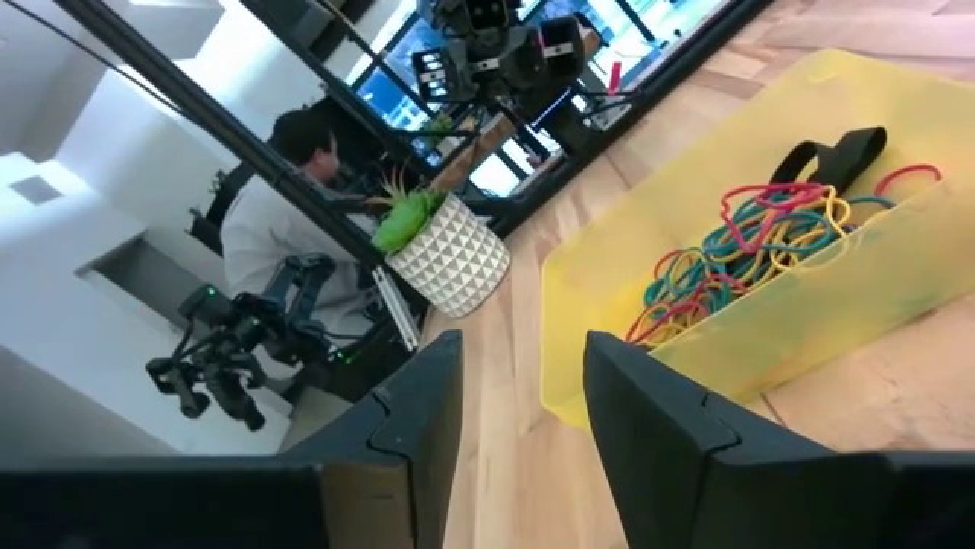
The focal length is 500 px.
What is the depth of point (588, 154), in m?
0.726
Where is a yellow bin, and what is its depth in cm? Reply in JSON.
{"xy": [891, 272], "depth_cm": 22.1}
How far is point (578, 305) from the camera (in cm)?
41.7
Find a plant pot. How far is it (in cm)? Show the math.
Pixel: (451, 264)
Edge pixels: (421, 294), (486, 227)
Size in pixels = sqrt((486 - 421)**2 + (294 - 227)**2) = 93 px
Real size ~ 12.4 cm
Depth = focal length * real size / size in pixels = 500 * 12.4 / 93 = 66.7 cm
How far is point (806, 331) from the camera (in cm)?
24.2
